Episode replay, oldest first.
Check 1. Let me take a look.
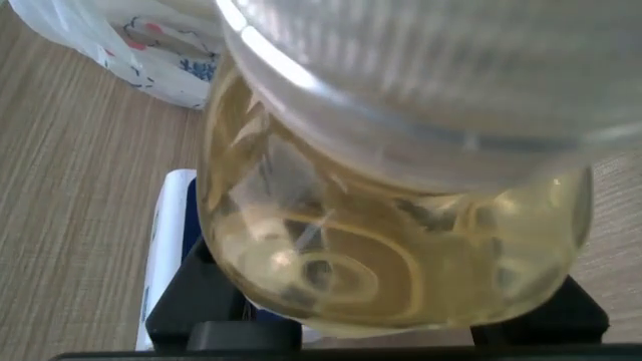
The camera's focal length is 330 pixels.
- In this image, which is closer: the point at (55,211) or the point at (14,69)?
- The point at (55,211), by the look of it.
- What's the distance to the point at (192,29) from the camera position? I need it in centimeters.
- Approximately 31.1 centimeters.
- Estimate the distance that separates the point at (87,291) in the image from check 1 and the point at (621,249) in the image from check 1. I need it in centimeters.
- Just about 38.8 centimeters.
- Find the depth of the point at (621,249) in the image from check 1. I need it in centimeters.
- I'd estimate 26.6 centimeters.
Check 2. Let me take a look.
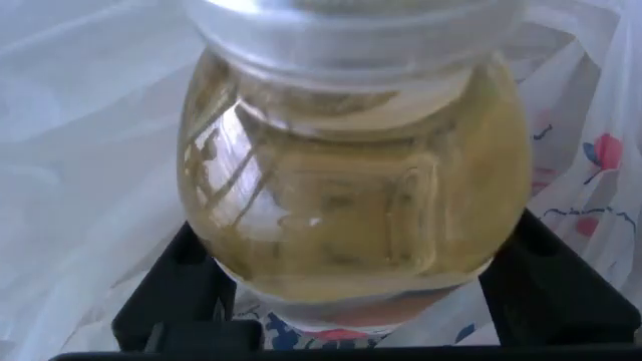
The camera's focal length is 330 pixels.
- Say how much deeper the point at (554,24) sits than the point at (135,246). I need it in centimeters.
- The point at (554,24) sits 3.8 centimeters further back.
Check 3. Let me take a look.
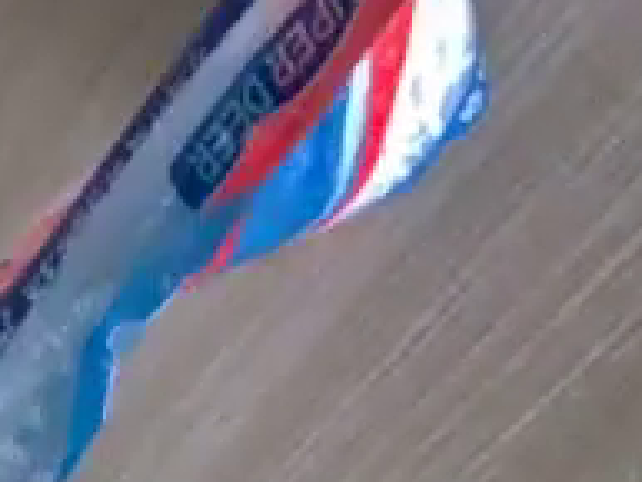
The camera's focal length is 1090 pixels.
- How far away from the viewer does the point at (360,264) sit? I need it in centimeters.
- The camera is 31.8 centimeters from the point at (360,264).
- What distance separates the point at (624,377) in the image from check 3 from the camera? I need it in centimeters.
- The depth is 30.6 centimeters.
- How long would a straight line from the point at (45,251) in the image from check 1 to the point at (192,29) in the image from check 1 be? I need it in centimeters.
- roughly 22.6 centimeters
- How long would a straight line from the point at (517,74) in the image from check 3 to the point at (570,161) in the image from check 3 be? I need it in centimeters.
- I'd say 2.7 centimeters.
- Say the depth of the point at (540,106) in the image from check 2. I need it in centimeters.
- About 20.5 centimeters.
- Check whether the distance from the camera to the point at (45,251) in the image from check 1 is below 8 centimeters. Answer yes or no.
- No.
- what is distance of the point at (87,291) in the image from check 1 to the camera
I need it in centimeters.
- I'd estimate 18.6 centimeters.
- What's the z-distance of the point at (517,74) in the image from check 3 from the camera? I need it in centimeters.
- Approximately 29.5 centimeters.
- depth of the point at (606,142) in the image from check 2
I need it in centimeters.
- Its depth is about 17.9 centimeters.
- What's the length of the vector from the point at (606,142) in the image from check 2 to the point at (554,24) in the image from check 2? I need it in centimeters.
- Looks like 8.2 centimeters.
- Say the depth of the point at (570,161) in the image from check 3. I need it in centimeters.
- Depth: 29.7 centimeters.
